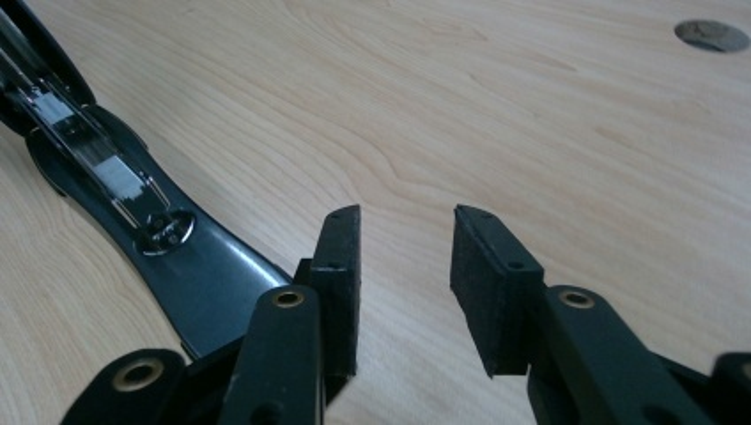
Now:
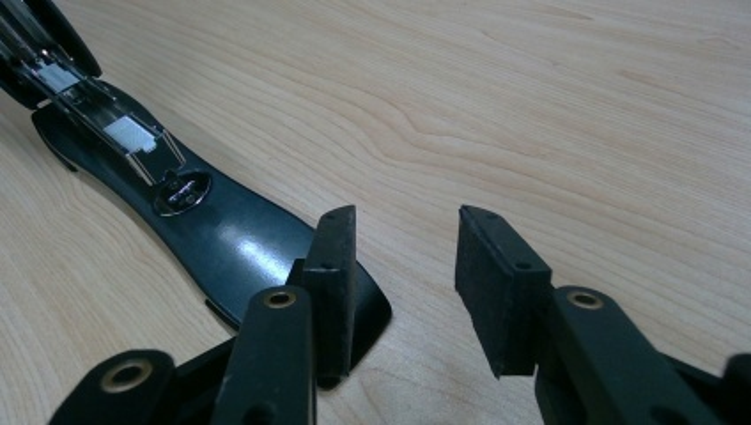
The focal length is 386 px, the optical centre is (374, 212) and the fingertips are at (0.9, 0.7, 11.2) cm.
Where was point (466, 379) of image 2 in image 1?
out of view
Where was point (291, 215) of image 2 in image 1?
[269, 261]
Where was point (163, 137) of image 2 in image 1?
[149, 184]
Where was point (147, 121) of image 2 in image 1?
[135, 165]
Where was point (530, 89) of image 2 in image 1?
[509, 140]
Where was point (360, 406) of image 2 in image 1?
out of view
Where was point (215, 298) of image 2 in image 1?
[188, 343]
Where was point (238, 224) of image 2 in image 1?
[218, 266]
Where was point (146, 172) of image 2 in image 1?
[131, 216]
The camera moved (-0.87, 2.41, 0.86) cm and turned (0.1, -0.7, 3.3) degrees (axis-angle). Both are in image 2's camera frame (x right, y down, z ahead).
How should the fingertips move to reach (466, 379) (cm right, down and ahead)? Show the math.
In image 1: out of view, so can't triangulate
Depth by eye: about 13.2 cm
Right of the camera = (x - centre x) * depth / focal length = (466 - 374) * 13.2 / 386 = 3.1 cm
Down from the camera = (y - centre y) * depth / focal length = (379 - 212) * 13.2 / 386 = 5.7 cm
From the fingertips = (right, down, depth) - fingertips = (3.1, 5.7, 13.2) - (0.9, 0.7, 11.2) = (2.2, 5.0, 2.0) cm
Would the fingertips close on that exact spot? no
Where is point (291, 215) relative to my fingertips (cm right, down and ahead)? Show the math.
In image 1: (269, 261)
Lens distortion: small
Corrected for the turn = (269, 261) rotated by (-0.1, 0.7, -3.3) degrees = (277, 267)
Disparity in y = 267 - 215 = 52 px
Pixels from centre = 267 - 212 = 55 px
Depth = (focal length * move down - pixels from centre * move ahead) / disparity = (386 * 2.41 - 55 * 0.86) / 52 = (930.26 - 47.3) / 52 = 882.96 / 52 = 17.0 cm
Right of the camera = (x - centre x) * depth / focal length = (291 - 374) * 17.0 / 386 = -3.7 cm
Down from the camera = (y - centre y) * depth / focal length = (215 - 212) * 17.0 / 386 = 0.1 cm
From the fingertips = (right, down, depth) - fingertips = (-3.7, 0.1, 17.0) - (0.9, 0.7, 11.2) = (-4.6, -0.6, 5.8) cm
Would the fingertips close on that exact spot? no
